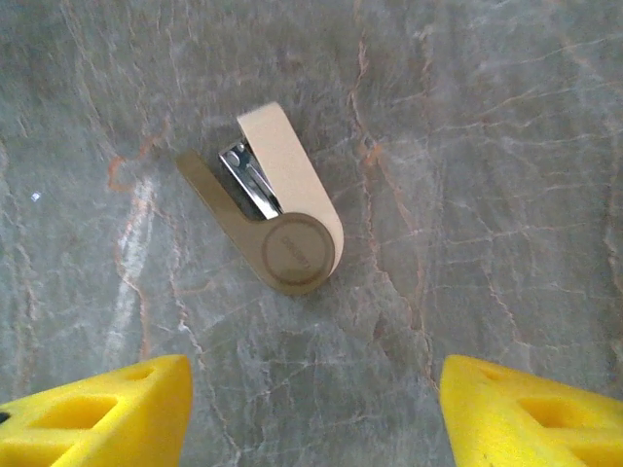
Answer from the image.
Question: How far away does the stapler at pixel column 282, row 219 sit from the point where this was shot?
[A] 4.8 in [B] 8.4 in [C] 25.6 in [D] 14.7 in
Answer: [A]

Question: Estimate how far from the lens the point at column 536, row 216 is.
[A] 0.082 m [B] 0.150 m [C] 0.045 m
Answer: [B]

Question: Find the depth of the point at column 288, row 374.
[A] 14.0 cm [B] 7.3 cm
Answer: [A]

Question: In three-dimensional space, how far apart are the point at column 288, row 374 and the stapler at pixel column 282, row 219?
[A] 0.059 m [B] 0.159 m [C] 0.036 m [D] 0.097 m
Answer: [A]

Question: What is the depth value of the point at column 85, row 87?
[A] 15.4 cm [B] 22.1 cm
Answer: [A]

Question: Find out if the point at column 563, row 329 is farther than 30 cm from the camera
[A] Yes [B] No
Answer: [B]

